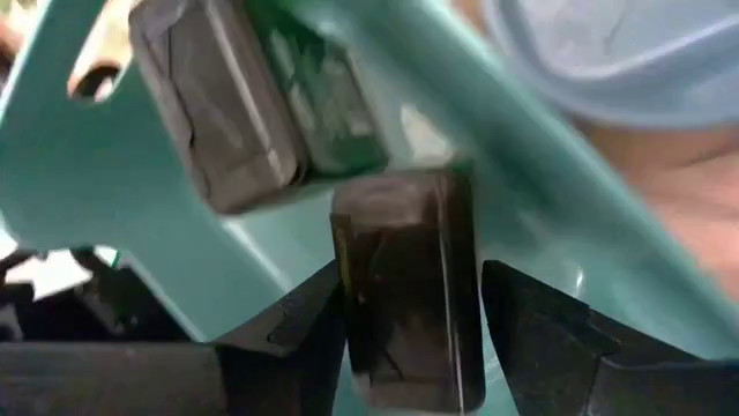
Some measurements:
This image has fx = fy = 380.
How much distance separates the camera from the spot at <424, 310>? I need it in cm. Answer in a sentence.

By my estimate, the spot at <424, 310> is 8.3 centimetres from the camera.

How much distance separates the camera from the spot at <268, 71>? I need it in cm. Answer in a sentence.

By my estimate, the spot at <268, 71> is 9.7 centimetres from the camera.

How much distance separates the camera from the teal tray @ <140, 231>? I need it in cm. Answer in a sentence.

By my estimate, the teal tray @ <140, 231> is 16.5 centimetres from the camera.

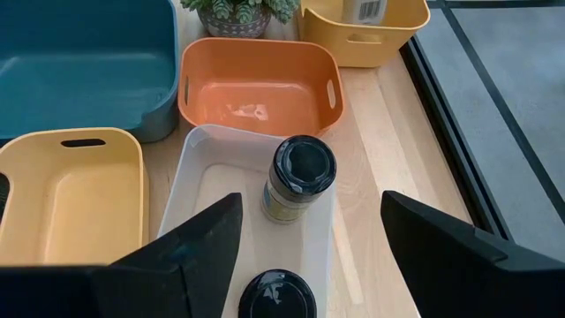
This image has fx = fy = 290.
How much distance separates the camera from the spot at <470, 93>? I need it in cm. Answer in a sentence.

By my estimate, the spot at <470, 93> is 150.4 centimetres from the camera.

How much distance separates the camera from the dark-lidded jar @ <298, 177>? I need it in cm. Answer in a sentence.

By my estimate, the dark-lidded jar @ <298, 177> is 19.3 centimetres from the camera.

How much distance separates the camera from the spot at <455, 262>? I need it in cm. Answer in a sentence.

By my estimate, the spot at <455, 262> is 6.6 centimetres from the camera.

